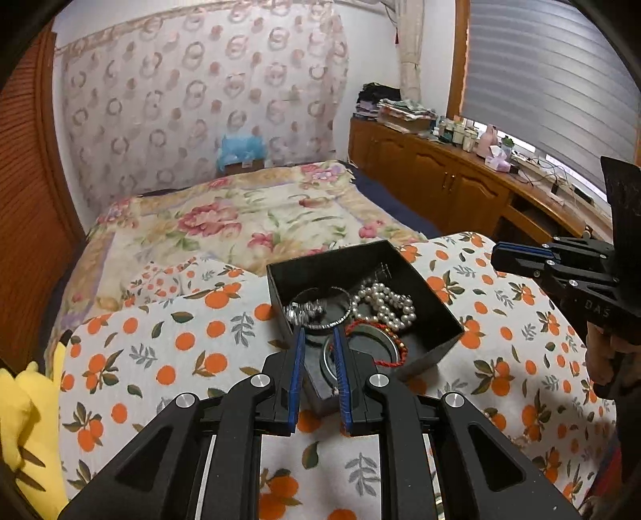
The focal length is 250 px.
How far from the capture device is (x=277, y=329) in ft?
0.75

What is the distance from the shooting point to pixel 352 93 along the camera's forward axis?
5.657 feet

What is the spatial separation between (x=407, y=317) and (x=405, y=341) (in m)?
0.02

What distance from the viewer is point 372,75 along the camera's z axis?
162.6 cm

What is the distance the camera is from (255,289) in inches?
10.26

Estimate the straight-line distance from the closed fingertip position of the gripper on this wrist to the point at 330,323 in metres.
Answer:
0.10

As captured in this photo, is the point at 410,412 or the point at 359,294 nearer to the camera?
the point at 410,412

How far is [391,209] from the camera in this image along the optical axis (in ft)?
3.36

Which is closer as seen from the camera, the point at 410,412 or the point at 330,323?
the point at 410,412

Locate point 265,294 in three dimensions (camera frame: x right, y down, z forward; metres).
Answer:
(-0.059, 0.023, 0.257)

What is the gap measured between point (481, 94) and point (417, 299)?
6.314ft

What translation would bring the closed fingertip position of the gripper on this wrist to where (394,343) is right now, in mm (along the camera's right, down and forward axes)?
(69, 31, 84)

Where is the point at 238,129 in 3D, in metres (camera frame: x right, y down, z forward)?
(-0.631, -1.102, 1.588)

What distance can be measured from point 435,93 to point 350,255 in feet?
6.71

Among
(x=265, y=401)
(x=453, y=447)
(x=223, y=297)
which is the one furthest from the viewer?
(x=223, y=297)

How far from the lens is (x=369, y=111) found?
1.70 meters

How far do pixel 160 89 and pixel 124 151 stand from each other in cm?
52.1

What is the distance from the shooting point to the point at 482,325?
0.24 meters

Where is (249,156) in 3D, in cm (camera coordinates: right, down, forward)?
(-53.7, -87.5, 165.7)

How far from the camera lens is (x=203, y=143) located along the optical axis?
5.024ft

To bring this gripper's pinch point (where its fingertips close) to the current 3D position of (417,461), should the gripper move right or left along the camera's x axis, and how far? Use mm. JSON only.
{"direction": "right", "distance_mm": 23}

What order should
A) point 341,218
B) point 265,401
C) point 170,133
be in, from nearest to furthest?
point 265,401 → point 341,218 → point 170,133

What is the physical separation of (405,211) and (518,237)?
0.67m

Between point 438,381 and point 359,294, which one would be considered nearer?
point 438,381

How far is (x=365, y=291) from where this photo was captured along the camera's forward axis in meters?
0.25

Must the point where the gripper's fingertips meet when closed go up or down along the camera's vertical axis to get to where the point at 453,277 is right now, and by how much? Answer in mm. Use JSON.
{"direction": "up", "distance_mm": 28}

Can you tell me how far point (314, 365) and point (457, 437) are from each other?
6.42 inches
